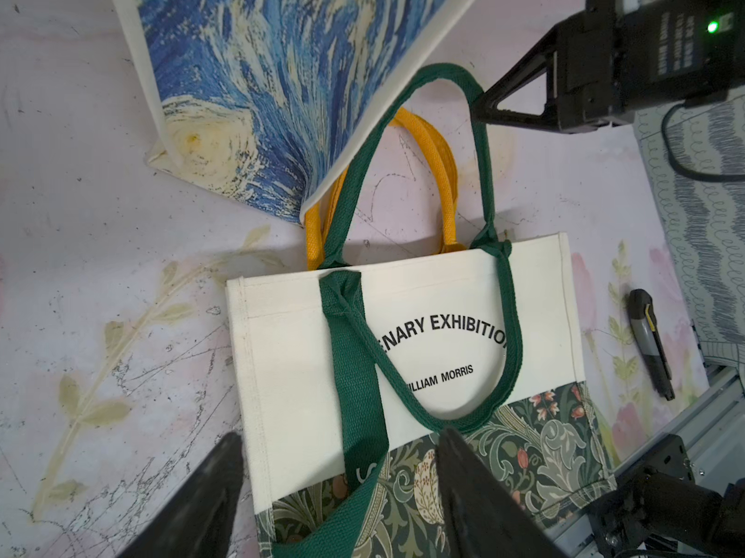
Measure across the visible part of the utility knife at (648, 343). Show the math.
Physical size ~ 14.9 cm
Endpoints: (635, 289), (662, 396)
Size in pixels = sqrt((662 - 635)**2 + (396 - 289)**2) = 110 px
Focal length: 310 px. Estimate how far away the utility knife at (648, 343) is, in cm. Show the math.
Depth = focal length * physical size / size in pixels = 310 * 14.9 / 110 = 42.0 cm
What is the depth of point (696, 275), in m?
0.54
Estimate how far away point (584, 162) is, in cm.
44.9
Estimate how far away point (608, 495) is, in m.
0.38
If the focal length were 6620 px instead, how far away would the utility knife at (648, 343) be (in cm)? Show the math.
Depth = focal length * physical size / size in pixels = 6620 * 14.9 / 110 = 896.7 cm
